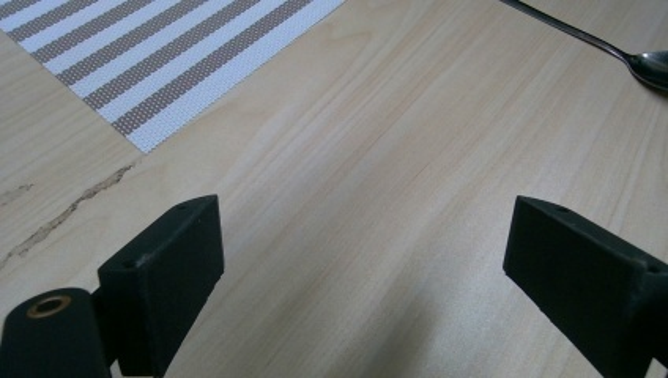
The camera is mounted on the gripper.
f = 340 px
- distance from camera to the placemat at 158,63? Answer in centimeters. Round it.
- 18 cm
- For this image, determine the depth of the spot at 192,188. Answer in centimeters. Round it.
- 15 cm
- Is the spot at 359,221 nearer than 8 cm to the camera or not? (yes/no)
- No
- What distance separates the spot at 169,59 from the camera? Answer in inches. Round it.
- 7 in
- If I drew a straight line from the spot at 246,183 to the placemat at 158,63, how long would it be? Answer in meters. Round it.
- 0.09 m
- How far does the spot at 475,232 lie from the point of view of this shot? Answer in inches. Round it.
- 6 in
